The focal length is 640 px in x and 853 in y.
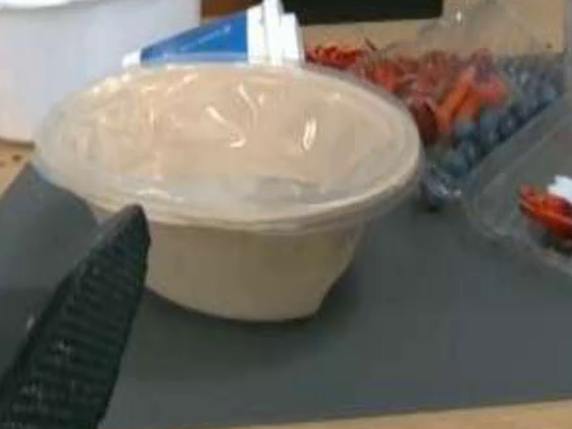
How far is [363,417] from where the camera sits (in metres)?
0.272

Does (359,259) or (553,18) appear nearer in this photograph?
(359,259)

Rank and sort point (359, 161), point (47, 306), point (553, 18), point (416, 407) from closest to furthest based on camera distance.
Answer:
1. point (47, 306)
2. point (416, 407)
3. point (359, 161)
4. point (553, 18)

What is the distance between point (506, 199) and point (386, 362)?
139 millimetres

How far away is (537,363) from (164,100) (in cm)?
24.7

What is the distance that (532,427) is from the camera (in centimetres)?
25.8

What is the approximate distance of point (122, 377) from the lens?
0.306 metres

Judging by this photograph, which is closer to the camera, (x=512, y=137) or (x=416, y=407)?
(x=416, y=407)

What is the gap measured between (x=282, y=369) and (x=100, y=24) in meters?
0.274

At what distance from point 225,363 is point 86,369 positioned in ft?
0.684

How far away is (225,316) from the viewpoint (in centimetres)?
31.9

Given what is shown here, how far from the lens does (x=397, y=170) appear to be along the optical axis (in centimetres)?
28.3

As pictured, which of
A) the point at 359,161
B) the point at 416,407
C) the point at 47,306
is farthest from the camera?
the point at 359,161

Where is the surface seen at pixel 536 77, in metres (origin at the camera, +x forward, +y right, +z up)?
(0.500, 0.207, 0.084)

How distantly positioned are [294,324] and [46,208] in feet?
0.676

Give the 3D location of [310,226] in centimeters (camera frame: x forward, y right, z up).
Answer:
(26.2, 1.1, -0.4)

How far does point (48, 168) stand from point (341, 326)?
0.491ft

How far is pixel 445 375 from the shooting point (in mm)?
285

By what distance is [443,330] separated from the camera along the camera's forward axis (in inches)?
12.16

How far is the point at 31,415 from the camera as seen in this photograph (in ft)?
0.289

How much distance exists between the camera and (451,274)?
1.128 ft

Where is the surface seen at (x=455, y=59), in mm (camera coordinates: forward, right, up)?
(491, 137, 93)

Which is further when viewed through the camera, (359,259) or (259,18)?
(259,18)
